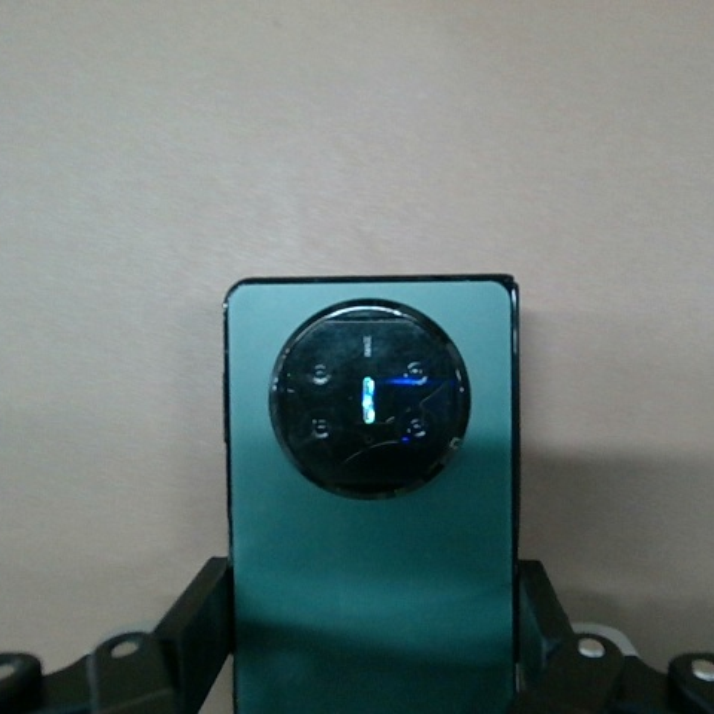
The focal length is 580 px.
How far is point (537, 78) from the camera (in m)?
0.165
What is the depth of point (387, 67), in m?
0.165
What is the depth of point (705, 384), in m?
0.164
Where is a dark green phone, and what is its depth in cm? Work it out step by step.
Location: (371, 387)
Endpoints: (229, 496), (516, 494)
Size in the image = sqrt((516 - 229)**2 + (496 - 494)**2) = 287 px
Real size ~ 6.5 cm
Distance from the camera = focal length * real size / size in the image = 580 * 6.5 / 287 = 13.1 cm
